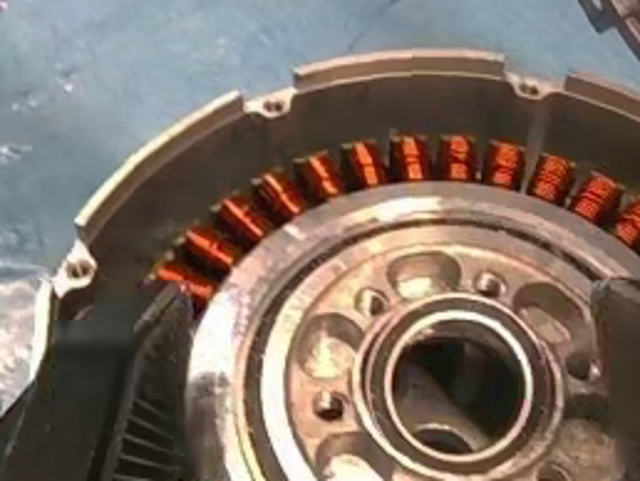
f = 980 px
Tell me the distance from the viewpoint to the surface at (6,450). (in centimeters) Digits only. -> 7.2
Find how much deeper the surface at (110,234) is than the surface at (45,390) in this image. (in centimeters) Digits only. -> 3.1
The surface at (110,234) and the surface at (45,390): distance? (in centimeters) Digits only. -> 3.4
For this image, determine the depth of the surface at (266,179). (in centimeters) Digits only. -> 12.2
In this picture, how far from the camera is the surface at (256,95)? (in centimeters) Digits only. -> 16.6
